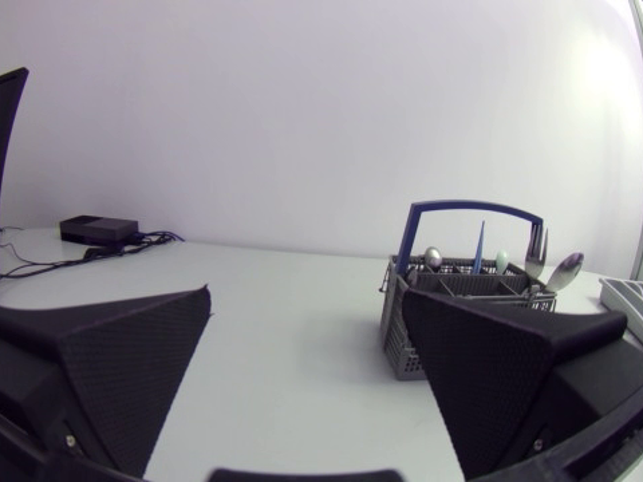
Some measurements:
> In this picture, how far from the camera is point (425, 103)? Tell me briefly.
Depth: 71.6 centimeters.
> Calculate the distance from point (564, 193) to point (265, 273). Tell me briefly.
Roughly 97.8 centimeters in a straight line.
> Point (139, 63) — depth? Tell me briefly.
About 66.9 centimeters from the camera.
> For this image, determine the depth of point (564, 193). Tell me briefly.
Around 77.6 centimeters.
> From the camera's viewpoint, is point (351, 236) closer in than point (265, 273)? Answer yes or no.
No.
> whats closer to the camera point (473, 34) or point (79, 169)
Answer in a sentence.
Point (473, 34) is closer to the camera.
